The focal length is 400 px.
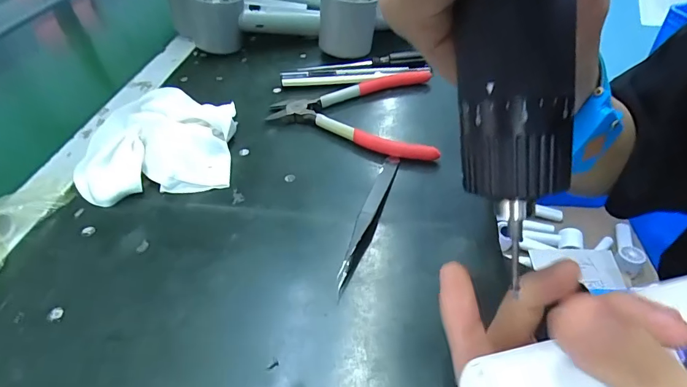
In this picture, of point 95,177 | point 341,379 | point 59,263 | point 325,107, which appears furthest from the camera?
point 325,107

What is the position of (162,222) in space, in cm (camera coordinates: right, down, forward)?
(-12.2, 1.9, 26.9)

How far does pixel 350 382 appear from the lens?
0.618ft

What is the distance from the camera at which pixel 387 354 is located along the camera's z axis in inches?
7.72

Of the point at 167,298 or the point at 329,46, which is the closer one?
the point at 167,298

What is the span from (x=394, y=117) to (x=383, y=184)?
0.110 meters

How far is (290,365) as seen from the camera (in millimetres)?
195

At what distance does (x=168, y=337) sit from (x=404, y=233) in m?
0.145

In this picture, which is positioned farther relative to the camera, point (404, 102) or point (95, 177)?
point (404, 102)

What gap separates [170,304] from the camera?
224 mm

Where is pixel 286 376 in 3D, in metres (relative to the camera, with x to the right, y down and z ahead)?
(-0.027, 0.088, 0.191)

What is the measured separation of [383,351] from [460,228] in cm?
9.2

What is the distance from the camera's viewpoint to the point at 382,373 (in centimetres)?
19.1

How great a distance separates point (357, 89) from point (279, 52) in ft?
0.424

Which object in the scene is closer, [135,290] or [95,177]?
[135,290]

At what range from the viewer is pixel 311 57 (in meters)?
0.432

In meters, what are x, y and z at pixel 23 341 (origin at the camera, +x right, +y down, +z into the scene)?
(-0.171, 0.079, 0.213)

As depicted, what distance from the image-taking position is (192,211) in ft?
0.902

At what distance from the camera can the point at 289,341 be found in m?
0.205

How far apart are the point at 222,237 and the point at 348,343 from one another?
108 mm

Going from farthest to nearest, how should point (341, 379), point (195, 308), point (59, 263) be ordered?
point (59, 263)
point (195, 308)
point (341, 379)

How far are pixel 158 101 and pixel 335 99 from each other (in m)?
0.147

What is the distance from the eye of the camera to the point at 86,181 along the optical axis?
29.4cm
